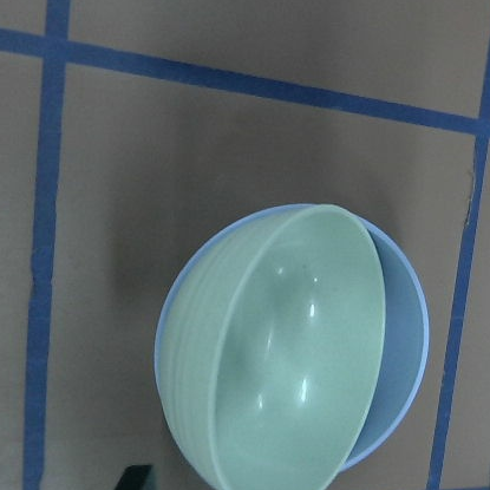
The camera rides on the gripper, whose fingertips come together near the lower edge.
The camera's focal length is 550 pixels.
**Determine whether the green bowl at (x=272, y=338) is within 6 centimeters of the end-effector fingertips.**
no

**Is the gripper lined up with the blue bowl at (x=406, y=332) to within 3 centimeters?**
no

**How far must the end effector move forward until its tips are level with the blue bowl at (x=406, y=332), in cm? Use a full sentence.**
The gripper's remaining advance to be level with the blue bowl at (x=406, y=332) is 12.3 centimeters.

